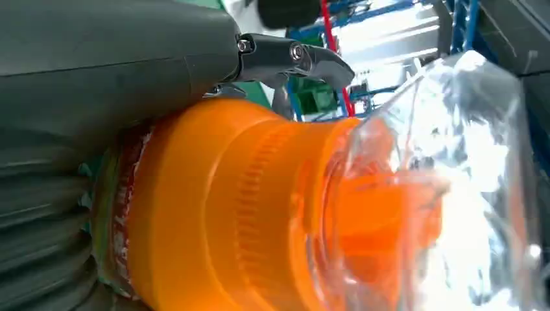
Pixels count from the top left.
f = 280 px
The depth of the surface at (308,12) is 946 mm.
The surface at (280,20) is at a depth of 973 mm.
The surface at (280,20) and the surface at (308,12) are 100 mm apart.
